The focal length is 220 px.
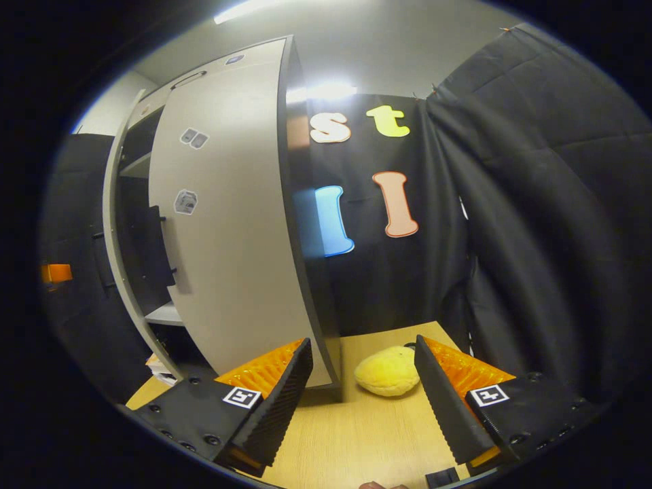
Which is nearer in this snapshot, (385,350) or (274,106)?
(274,106)

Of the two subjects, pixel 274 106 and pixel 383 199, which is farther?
pixel 383 199

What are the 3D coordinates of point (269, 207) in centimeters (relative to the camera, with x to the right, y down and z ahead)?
(-8.5, -6.1, 30.7)

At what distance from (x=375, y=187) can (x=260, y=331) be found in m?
0.72

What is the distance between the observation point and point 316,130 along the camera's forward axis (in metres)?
0.86

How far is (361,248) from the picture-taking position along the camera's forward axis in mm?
792

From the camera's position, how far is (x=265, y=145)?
0.29 meters

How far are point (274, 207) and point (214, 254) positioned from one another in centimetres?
12.3

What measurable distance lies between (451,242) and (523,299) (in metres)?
0.44

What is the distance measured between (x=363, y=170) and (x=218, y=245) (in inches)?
27.97

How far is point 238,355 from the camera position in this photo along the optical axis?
0.34m

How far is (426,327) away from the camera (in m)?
0.73

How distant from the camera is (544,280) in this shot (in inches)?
15.69

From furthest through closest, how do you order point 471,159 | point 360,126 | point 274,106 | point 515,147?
point 360,126
point 471,159
point 515,147
point 274,106

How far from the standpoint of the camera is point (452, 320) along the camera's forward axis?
0.83m

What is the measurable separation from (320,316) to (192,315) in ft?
0.78

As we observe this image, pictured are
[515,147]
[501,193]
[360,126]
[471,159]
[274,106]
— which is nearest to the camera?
[274,106]

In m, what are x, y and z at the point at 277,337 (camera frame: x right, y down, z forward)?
(-0.090, 0.180, 0.337)

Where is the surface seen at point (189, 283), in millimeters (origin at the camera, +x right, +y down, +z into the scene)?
(-227, 69, 299)

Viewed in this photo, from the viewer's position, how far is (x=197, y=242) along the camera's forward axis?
293 mm

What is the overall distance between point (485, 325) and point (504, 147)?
32.17 inches

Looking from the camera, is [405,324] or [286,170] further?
[405,324]

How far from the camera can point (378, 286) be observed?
0.81 m
